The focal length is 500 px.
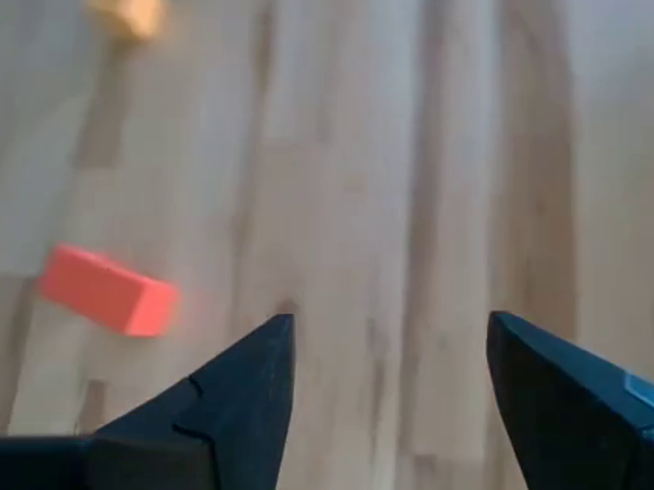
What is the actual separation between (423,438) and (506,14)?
24.5cm

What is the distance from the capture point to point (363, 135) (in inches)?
11.36

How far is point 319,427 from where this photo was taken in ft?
0.861

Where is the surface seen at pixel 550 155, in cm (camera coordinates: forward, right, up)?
(26.6, 12.2, 4.9)

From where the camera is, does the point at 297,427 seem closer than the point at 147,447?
No

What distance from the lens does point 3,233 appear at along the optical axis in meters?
0.318

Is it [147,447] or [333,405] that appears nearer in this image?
[147,447]

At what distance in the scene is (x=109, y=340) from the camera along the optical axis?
0.290 metres

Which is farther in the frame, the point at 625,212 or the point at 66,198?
the point at 66,198

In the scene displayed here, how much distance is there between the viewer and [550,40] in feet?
0.917

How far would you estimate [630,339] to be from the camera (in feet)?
0.783

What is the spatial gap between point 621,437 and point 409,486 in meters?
0.214

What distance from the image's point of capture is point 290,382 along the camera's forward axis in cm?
10.1

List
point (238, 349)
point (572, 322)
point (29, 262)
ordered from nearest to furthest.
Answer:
1. point (238, 349)
2. point (572, 322)
3. point (29, 262)

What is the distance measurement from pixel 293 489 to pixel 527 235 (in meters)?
0.182

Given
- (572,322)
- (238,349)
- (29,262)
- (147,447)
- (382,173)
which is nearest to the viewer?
(147,447)

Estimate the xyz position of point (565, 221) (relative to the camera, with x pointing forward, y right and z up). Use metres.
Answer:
(0.257, 0.127, 0.013)

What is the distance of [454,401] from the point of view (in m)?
0.251

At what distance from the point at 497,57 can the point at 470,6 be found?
0.037 metres

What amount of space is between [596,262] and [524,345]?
0.639 ft

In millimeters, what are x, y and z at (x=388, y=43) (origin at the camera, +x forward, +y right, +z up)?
(298, 37, 122)

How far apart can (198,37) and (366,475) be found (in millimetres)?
283

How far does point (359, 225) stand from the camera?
278 mm
